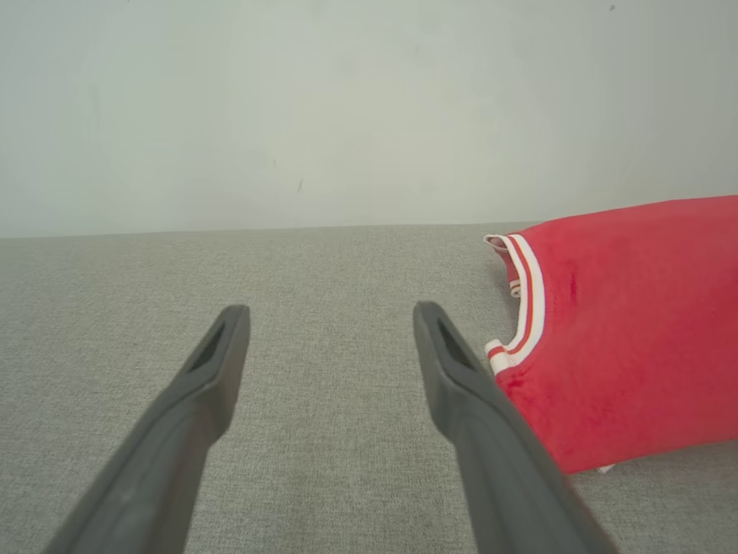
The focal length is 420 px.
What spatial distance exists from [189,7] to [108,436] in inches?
19.64

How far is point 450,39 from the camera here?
1.616 ft

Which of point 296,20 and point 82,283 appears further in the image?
point 296,20

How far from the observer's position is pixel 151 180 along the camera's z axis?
0.57 meters

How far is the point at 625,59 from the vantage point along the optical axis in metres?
0.49

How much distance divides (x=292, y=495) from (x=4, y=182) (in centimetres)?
69.3

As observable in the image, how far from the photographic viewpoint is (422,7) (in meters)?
0.48

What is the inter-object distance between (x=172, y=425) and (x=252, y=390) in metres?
0.15

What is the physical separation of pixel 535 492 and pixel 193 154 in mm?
594

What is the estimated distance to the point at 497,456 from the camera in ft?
0.23

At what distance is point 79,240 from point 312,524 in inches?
15.85

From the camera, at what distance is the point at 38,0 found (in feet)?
1.57

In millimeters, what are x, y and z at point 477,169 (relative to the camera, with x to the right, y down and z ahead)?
(141, -139, 555)

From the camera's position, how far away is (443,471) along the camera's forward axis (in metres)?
0.18

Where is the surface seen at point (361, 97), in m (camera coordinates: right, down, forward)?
(-0.010, -0.221, 0.522)

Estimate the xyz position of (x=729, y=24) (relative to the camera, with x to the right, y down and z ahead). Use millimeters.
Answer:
(402, -282, 474)

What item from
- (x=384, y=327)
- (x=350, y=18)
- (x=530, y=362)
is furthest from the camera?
(x=350, y=18)

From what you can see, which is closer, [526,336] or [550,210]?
[526,336]

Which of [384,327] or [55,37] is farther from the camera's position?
[55,37]

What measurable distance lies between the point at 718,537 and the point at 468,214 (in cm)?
46.5

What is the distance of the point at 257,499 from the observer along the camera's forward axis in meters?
0.17

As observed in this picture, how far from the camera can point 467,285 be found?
1.015ft

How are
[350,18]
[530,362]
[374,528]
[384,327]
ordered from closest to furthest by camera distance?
1. [374,528]
2. [530,362]
3. [384,327]
4. [350,18]
